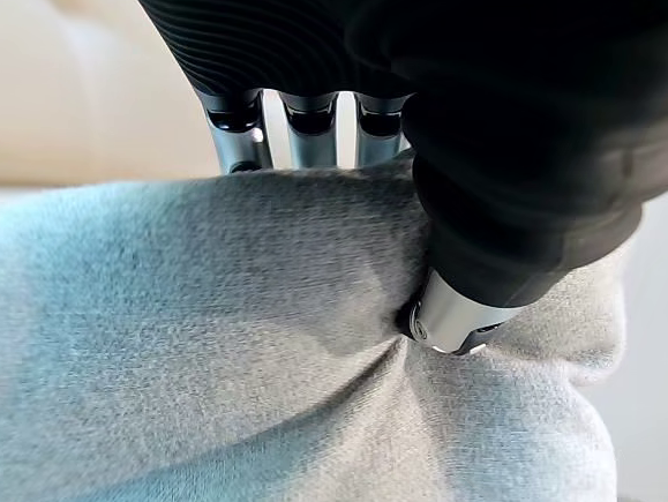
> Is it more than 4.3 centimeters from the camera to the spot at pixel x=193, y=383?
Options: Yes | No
Yes
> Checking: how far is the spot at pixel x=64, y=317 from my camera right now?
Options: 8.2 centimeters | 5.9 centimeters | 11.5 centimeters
8.2 centimeters
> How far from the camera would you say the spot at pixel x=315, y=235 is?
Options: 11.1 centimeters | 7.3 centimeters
7.3 centimeters
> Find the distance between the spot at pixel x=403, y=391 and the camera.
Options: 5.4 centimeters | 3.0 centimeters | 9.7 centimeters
9.7 centimeters
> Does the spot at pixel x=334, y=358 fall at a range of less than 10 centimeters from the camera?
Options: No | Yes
Yes
